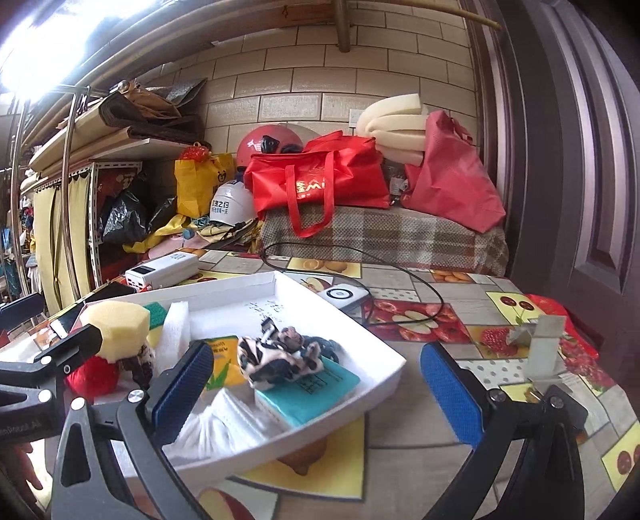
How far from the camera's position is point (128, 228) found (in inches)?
28.84

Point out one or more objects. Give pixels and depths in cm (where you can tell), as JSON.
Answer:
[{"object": "white power bank", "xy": [164, 270], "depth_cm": 37.1}, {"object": "black cable", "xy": [380, 257]}, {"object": "yellow sponge", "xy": [120, 326], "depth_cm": 13.6}, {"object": "white shallow box", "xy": [384, 370]}, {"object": "clear bracket", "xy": [545, 348]}, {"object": "teal tissue pack", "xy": [316, 394], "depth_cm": 16.3}]

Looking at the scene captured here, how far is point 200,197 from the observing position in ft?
2.596

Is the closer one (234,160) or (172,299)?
(172,299)

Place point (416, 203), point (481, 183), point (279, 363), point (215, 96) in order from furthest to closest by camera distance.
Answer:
point (215, 96), point (416, 203), point (481, 183), point (279, 363)

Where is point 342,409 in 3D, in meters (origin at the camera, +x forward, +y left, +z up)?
(0.144, -0.015, -0.100)

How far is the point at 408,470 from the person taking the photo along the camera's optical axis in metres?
0.122

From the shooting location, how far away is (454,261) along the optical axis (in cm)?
59.1

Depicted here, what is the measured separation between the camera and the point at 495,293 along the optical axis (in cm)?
41.4

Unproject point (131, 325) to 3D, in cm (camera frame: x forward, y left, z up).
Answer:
(14.5, 14.5, -4.9)

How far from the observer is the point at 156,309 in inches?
9.70

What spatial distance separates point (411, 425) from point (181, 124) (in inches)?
45.78

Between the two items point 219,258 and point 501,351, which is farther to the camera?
point 219,258

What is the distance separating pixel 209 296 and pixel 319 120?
0.859m

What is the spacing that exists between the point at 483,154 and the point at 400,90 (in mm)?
424

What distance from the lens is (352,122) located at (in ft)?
2.886

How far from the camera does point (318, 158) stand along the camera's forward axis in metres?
0.637

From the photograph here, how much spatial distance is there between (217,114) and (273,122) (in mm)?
288
